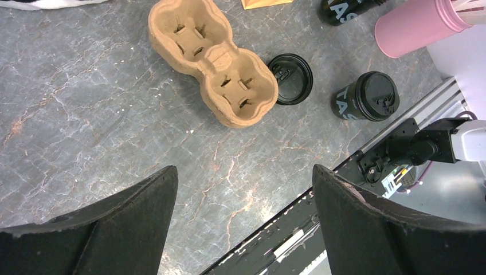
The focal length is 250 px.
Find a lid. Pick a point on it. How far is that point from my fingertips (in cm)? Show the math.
Where the fingertips would meet: pixel (243, 169), depth ≈ 14.9 cm
Lid: pixel (289, 67), depth ≈ 45.6 cm
Forward = object depth - fingertip depth = 45.6 - 14.9 = 30.7 cm
Right of the fingertips ≈ 7.9 cm
Down from the fingertips ≈ -14.9 cm
Total distance = sqrt(forward^2 + right^2 + down^2) = sqrt(30.7^2 + 7.9^2 + (-14.9)^2) = 35.0 cm
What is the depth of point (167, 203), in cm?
12.9
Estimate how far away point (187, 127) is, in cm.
41.5
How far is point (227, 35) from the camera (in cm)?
37.1
